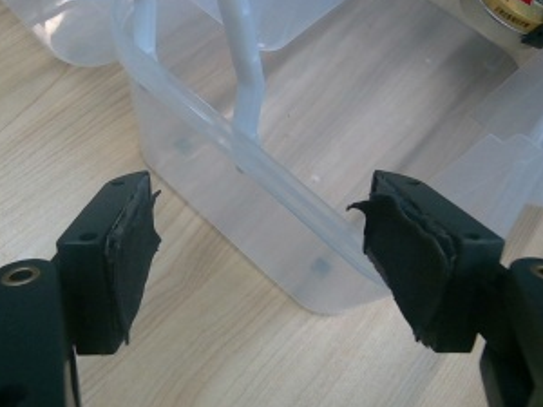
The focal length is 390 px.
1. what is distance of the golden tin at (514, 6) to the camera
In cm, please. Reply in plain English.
The depth of the golden tin at (514, 6) is 29.5 cm.
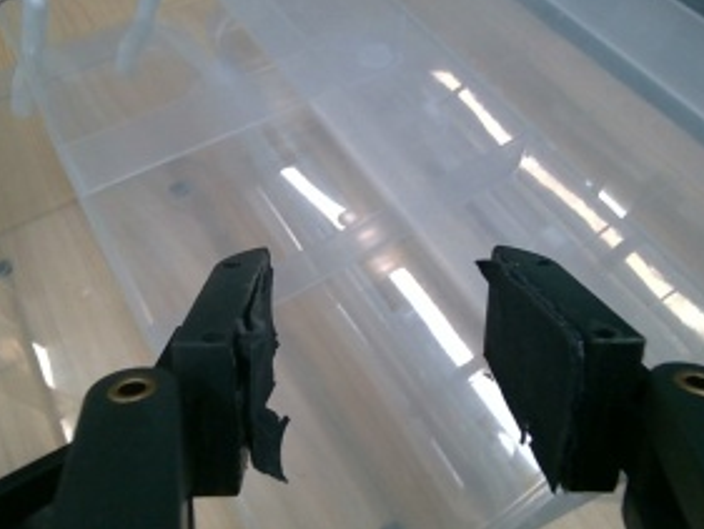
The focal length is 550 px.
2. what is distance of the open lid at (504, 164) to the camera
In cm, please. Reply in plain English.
The depth of the open lid at (504, 164) is 38.9 cm.
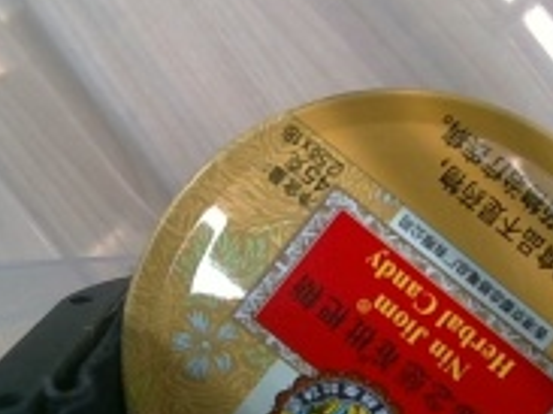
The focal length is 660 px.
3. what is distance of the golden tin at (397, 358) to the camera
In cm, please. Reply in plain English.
The depth of the golden tin at (397, 358) is 7.0 cm.
